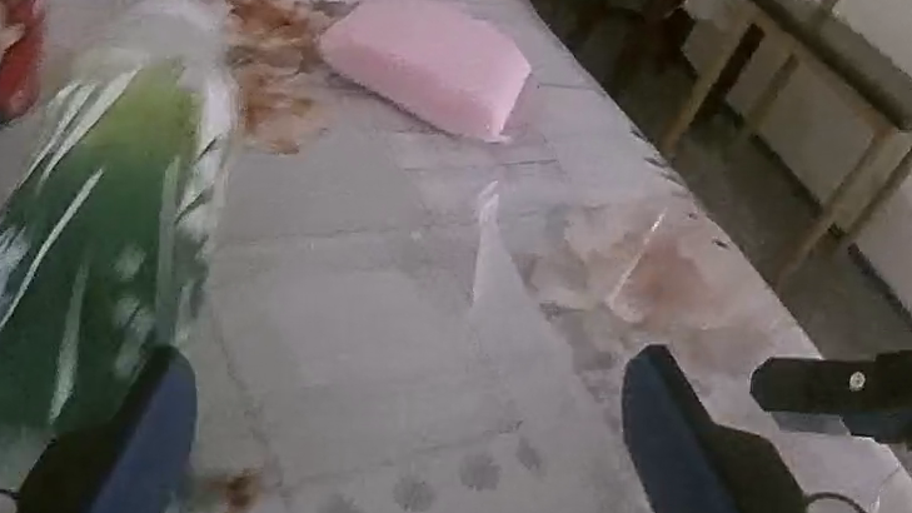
Operator: Would the pink pack lead if the green plastic bottle at (100, 233) and the pink pack got reeled in toward the camera together? Answer in JSON.
Robot: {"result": "no"}
Operator: If a portrait-mode effect kept the foreground crisp and blurred the background, which of the green plastic bottle at (100, 233) or the pink pack would end up blurrier? Answer in JSON.
Robot: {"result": "the pink pack"}
Operator: Suppose the image is rotated so its left edge becomes the top edge. Would the green plastic bottle at (100, 233) be below or above the pink pack? Answer in JSON.
Robot: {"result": "above"}
Operator: If rows were numbered upward starting from the bottom edge, which of the green plastic bottle at (100, 233) or the pink pack would be in a lower-numbered row? Answer in JSON.
Robot: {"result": "the green plastic bottle"}
Operator: If you traced a finger across the picture starting from its right side, would it hit the pink pack after the green plastic bottle at (100, 233)? Answer in JSON.
Robot: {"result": "no"}
Operator: If each object's y is its pixel distance from the top edge of the image, which is farther from zero, the green plastic bottle at (100, 233) or the pink pack? Answer in JSON.
Robot: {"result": "the green plastic bottle"}
